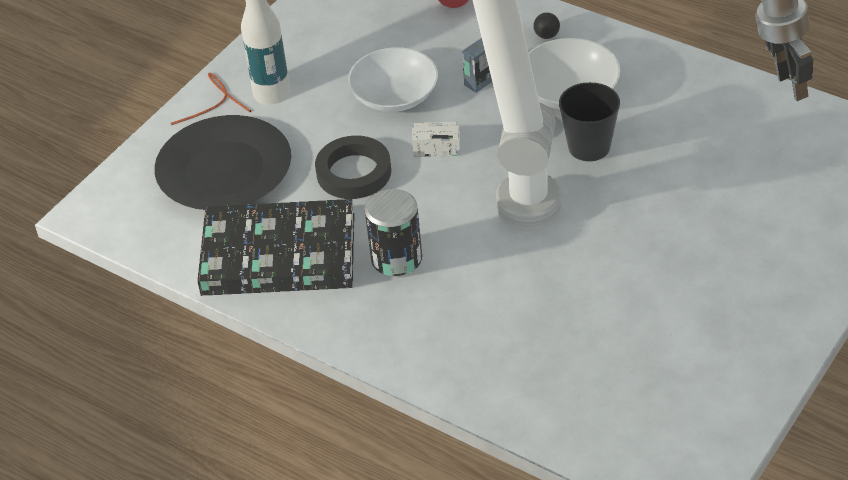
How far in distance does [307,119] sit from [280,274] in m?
0.359

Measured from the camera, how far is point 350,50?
2.838m

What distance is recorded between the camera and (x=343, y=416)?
121.93 inches

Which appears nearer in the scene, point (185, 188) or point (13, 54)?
point (185, 188)

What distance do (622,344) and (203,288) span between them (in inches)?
23.46

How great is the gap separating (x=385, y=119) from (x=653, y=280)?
0.528 meters

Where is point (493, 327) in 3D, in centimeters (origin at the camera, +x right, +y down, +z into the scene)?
(9.6, 12.1, 240.7)

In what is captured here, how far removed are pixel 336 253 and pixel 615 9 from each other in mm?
1548

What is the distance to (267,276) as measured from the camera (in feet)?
8.069

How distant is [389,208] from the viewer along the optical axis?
242.5cm

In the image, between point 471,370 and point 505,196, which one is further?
point 505,196

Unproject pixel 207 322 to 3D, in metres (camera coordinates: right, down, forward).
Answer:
(-0.406, 0.155, 3.273)

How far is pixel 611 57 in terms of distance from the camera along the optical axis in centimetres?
272.1

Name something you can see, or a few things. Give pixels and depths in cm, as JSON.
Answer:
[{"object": "plate", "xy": [222, 162], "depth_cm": 266.7}]

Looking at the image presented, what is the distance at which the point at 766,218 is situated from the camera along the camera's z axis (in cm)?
251.6

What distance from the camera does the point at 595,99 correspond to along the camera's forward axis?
2.622m

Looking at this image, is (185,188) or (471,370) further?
(185,188)

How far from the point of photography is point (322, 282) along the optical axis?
8.091 ft
